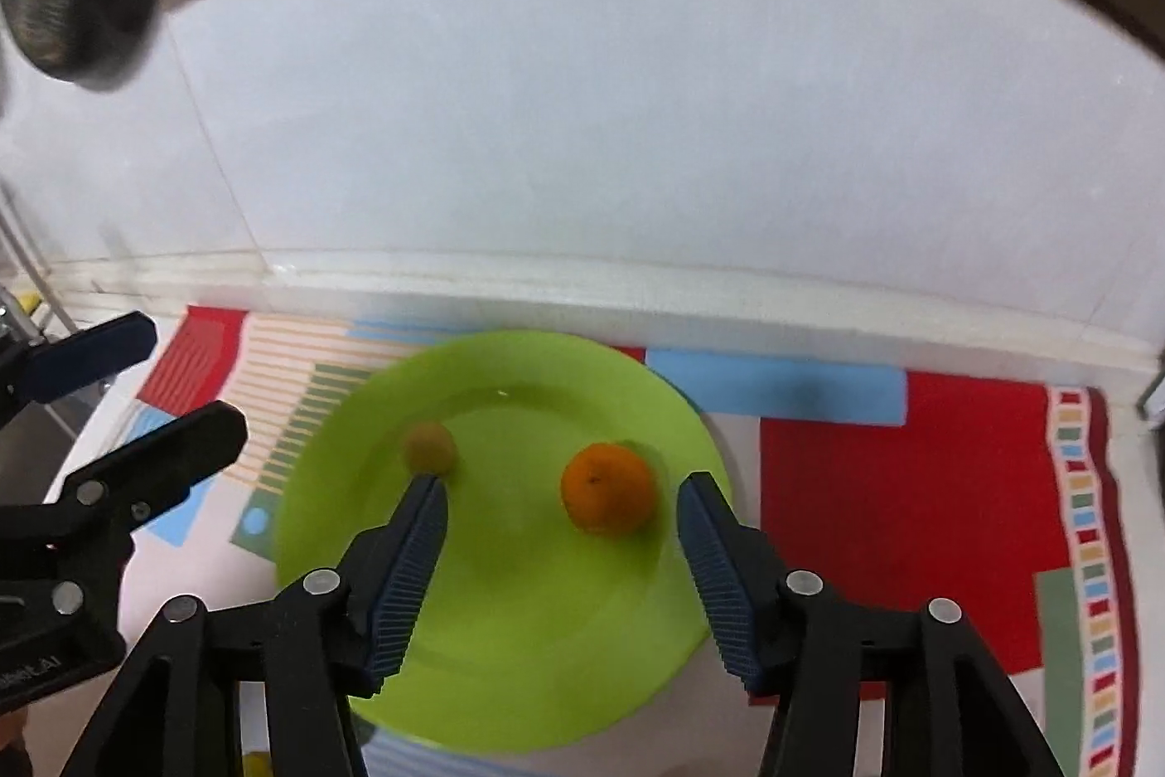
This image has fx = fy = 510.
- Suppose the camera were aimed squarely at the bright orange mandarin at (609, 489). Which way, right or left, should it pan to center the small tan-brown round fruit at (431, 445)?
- left
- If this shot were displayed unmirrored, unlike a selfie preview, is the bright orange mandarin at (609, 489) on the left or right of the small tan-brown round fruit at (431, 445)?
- right
